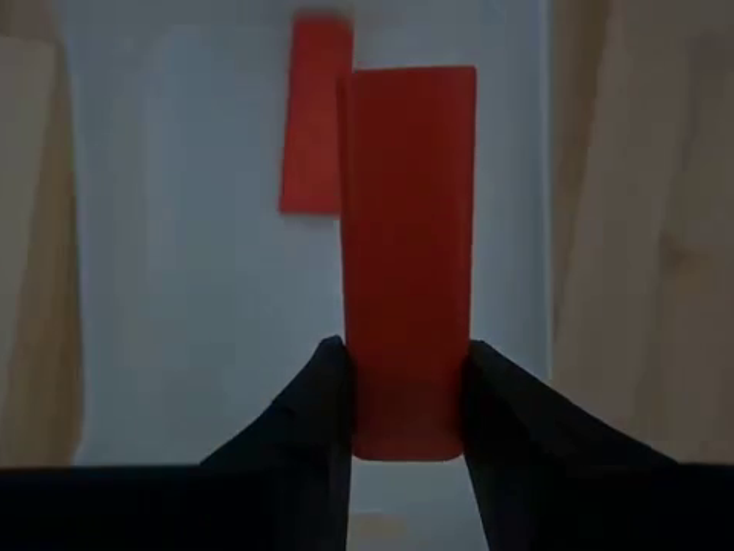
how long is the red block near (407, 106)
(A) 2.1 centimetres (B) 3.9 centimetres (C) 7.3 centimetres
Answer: (C)
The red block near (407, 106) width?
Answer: 2.3 centimetres
